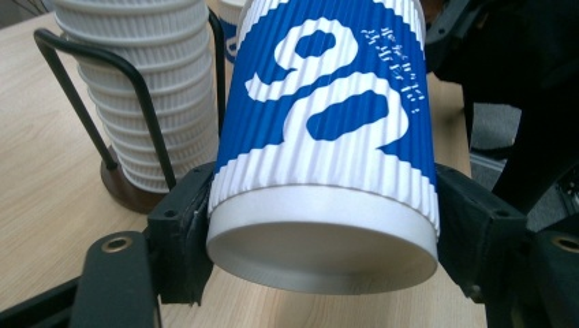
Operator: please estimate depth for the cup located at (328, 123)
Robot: Around 0.059 metres.
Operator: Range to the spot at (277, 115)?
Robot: Around 0.063 metres.
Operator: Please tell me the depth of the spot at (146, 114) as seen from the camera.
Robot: Around 0.164 metres.
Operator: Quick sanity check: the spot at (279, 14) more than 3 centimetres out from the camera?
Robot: Yes.
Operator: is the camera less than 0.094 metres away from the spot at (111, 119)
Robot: No.
